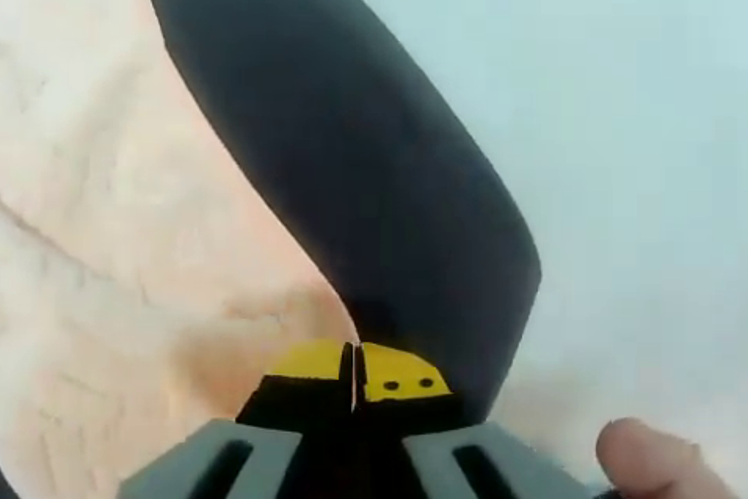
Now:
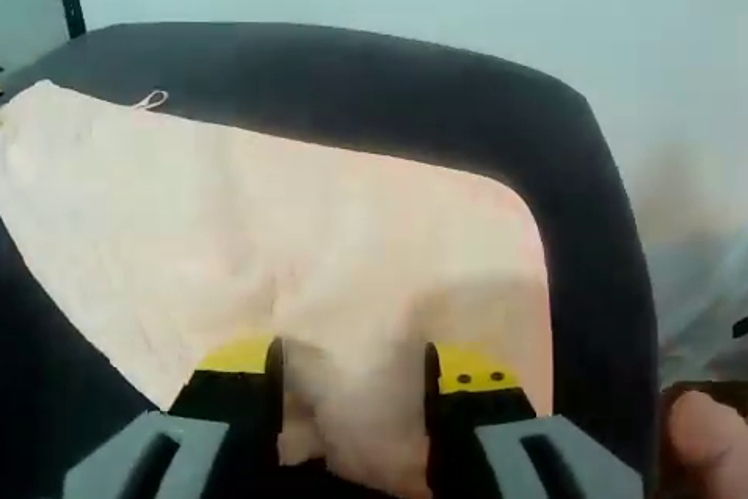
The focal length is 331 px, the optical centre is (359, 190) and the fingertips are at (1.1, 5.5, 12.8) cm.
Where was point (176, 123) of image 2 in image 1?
[143, 6]
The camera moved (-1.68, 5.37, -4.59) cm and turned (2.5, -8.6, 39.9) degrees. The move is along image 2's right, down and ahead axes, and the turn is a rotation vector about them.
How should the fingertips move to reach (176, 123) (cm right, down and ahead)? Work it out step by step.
In image 1: (143, 6)
Lens distortion: too large to triangulate
Estimated depth ~ 23.5 cm
Right of the camera ~ -14.8 cm
Down from the camera ~ -5.5 cm
Offset = (right, down, depth) - fingertips = (-14.8, -5.5, 23.5) - (1.1, 5.5, 12.8) = (-15.9, -11.0, 10.7) cm
Between the fingers? no
